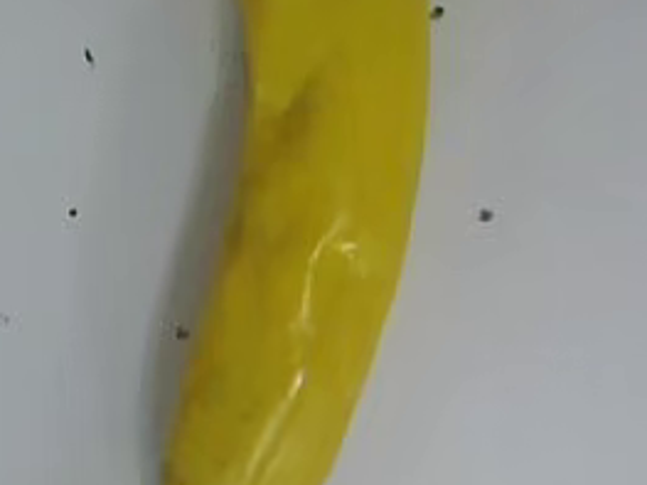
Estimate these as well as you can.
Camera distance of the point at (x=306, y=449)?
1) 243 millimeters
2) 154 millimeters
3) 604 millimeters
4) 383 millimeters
1)
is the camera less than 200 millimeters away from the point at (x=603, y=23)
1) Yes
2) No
2)
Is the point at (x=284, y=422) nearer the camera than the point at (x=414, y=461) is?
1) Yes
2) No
1)
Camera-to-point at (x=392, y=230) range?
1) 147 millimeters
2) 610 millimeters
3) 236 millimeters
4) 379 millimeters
3)
